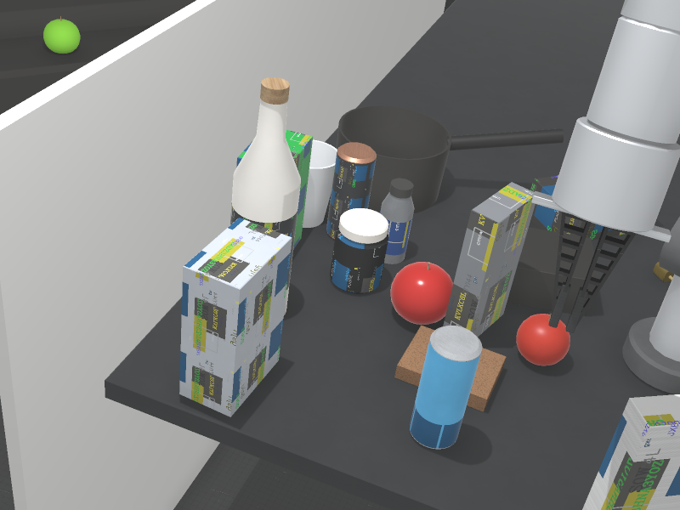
Prompt: Depth-wise, which is further back, the pot at pixel (419, 142) or the can at pixel (444, 386)? Answer in a sentence.
Response: The pot, it's more distant.

Prompt: Identify the one closer to the camera: the bottle at pixel (398, 218) or the box at pixel (233, 314). Tell me briefly.
Response: The box, it seems.

Prompt: What's the depth of the spot at pixel (493, 227) in this frame? Answer in a sentence.
Response: It's 1.01 metres away.

Prompt: Are the camera and the spot at pixel (393, 351) less than 0.6 metres apart? Reply YES or NO.
Response: NO

Prompt: Tell me the distance between the camera and the spot at pixel (564, 349). Answer in a sentence.
Response: The depth is 1.07 metres.

Prompt: Order the spot at pixel (419, 271) and the spot at pixel (317, 114) by distance to the camera: which is closest? Tell me briefly.
Response: the spot at pixel (419, 271)

Prompt: What distance is the spot at pixel (354, 42) from the camera at? Tell me briefly.
Response: About 1.90 metres.

Prompt: What distance is the spot at pixel (109, 95) from the camera at? Tell me briefly.
Response: Looks like 1.05 metres.

